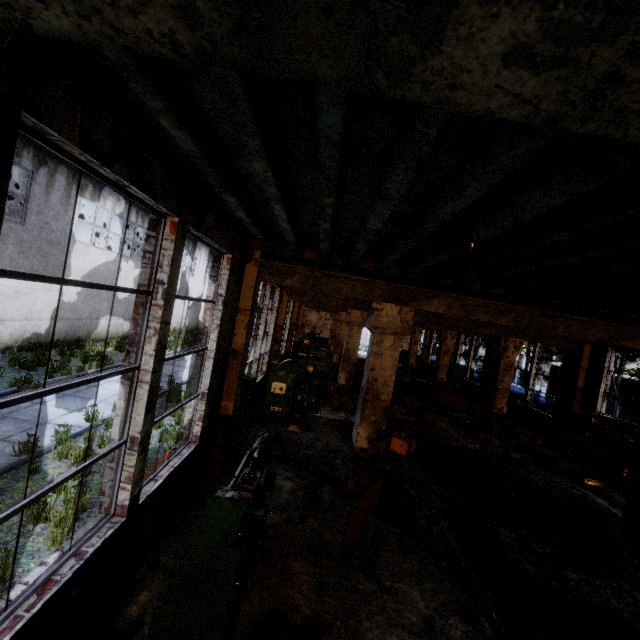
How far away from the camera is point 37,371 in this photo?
35.6ft

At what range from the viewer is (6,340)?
40.0 feet

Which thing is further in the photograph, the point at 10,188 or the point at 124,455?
the point at 10,188

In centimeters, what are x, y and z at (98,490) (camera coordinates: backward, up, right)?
(-538, -287, -373)

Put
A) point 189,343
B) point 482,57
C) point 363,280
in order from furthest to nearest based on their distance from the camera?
1. point 189,343
2. point 363,280
3. point 482,57

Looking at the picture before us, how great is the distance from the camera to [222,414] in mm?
6301

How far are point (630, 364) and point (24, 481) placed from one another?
45670 mm

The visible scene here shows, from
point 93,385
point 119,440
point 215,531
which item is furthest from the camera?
point 93,385

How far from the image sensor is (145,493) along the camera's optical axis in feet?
12.4

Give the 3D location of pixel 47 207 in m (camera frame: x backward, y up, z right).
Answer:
(-12.91, 4.54, -10.99)

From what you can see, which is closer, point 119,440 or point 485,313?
point 119,440

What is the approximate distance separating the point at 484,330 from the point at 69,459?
12.9 meters

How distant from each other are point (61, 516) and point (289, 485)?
3621 millimetres

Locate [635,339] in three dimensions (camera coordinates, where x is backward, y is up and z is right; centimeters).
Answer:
(-635, -39, 626)

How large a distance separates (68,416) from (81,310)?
9999mm

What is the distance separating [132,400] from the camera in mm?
3285

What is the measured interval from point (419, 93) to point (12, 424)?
9848 mm

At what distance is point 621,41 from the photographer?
49 centimetres

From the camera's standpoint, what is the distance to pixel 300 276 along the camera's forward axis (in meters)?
6.34

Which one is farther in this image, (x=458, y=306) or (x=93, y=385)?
(x=93, y=385)

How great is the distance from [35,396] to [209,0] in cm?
251

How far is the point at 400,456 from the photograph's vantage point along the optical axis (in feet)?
29.3

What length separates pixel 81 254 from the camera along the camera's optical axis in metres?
15.1
